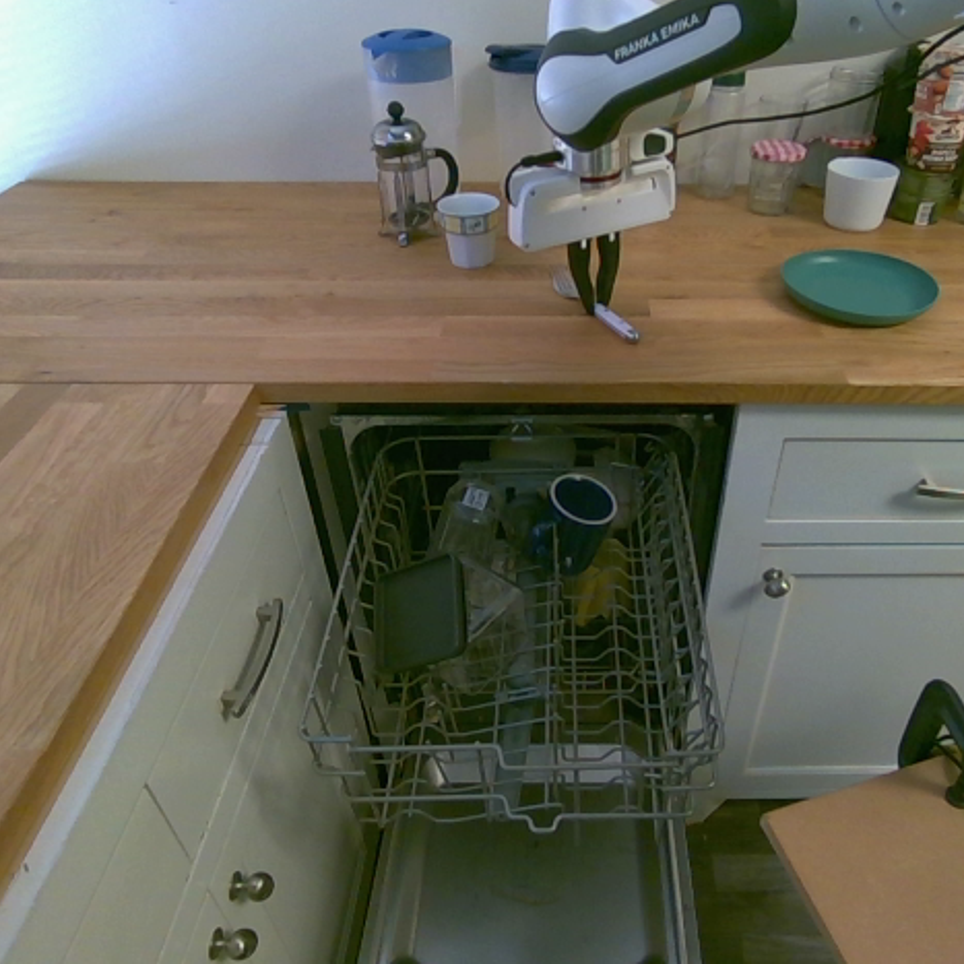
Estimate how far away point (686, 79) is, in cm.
63.8
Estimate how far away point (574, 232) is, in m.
0.906
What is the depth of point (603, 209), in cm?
90.8
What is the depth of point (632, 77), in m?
0.663
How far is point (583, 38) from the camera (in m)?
0.683
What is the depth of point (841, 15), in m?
0.573
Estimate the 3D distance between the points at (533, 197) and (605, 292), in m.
0.162
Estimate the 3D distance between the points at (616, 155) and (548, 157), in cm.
7.1
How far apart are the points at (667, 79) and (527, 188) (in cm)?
24.1
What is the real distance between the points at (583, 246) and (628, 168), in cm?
9.7
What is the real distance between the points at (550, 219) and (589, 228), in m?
0.051
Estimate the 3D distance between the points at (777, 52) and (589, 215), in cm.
32.9
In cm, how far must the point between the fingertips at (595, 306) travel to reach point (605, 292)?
2.3
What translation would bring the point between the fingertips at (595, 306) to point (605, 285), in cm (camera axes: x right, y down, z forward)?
1.1, -2.1, -1.9
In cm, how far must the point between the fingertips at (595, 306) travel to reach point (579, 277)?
5.5
